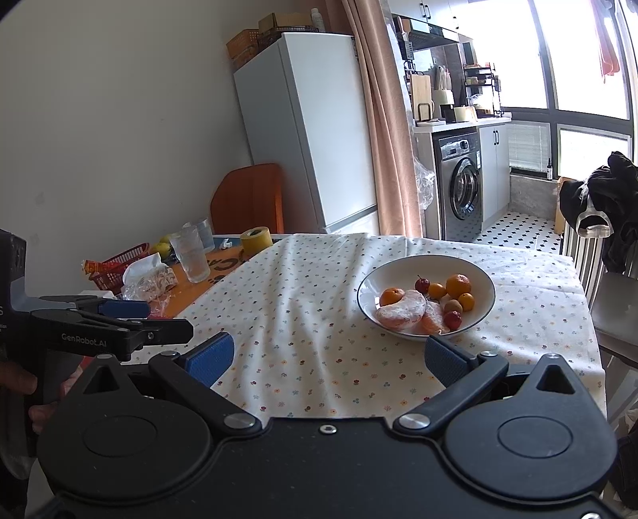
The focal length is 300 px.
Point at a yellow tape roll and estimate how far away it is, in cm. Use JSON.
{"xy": [255, 240], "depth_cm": 74.2}
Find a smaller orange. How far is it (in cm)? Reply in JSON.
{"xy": [466, 300], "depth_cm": 39.0}
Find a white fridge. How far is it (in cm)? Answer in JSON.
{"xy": [300, 92], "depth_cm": 102.5}
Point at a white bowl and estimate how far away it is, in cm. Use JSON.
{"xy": [402, 272], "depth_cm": 49.3}
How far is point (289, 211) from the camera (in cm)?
139.4
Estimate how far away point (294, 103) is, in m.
1.056
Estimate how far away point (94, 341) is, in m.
0.134
